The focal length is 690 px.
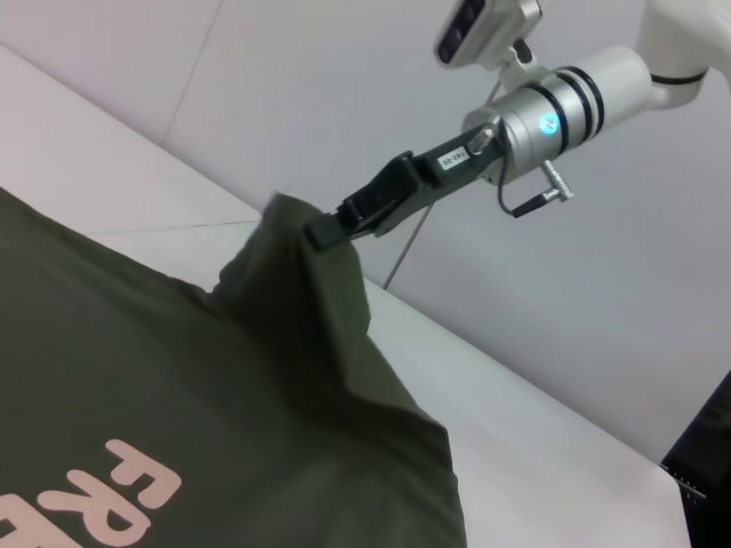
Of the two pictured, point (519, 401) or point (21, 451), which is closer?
point (21, 451)

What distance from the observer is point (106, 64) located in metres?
0.993

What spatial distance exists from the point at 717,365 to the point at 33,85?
0.922 meters

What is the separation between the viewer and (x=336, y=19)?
2.860 ft

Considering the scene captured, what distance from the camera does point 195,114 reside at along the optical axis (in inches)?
37.71

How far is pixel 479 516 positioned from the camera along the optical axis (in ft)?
1.647

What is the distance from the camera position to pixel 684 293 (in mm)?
782

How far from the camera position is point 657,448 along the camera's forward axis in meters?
0.816

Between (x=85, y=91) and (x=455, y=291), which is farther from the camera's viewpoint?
(x=85, y=91)

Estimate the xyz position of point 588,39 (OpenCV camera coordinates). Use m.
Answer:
(0.255, -0.265, 0.777)

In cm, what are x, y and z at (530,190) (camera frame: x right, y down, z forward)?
(20.3, -10.4, 82.1)

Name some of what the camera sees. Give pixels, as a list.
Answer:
- raised sleeve [310,297]

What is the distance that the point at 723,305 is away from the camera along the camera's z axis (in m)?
0.771

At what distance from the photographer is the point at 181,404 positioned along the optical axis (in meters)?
0.442

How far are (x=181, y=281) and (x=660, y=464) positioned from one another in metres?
0.589

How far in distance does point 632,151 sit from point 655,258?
0.123 meters

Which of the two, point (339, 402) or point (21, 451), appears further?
point (339, 402)

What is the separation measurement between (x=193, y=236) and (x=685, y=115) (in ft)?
1.774
